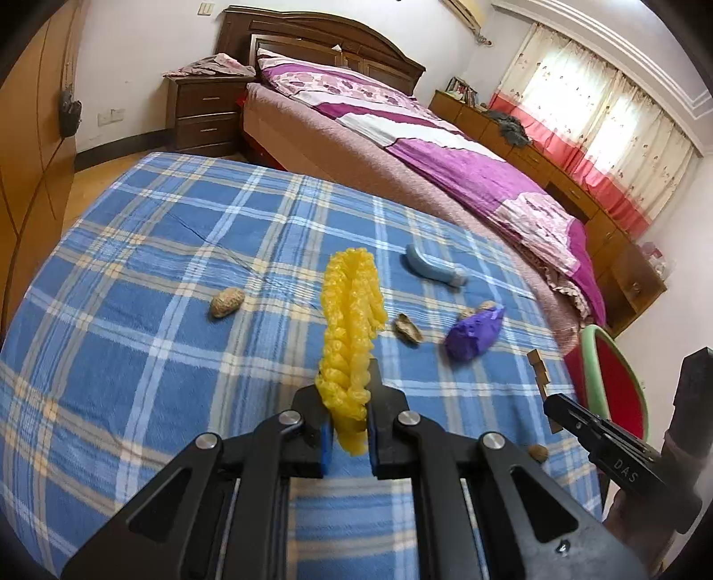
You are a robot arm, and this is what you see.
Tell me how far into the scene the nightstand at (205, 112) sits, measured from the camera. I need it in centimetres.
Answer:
Depth: 106.9 centimetres.
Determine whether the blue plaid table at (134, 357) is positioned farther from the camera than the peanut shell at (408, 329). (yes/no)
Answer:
No.
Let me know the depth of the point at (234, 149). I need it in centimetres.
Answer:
Close to 137.5 centimetres.
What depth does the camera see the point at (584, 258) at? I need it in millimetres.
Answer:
Maybe 771 millimetres.
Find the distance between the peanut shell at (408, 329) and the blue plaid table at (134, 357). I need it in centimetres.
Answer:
It comes to 19.4 centimetres.
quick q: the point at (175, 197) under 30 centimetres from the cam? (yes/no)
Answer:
Yes.
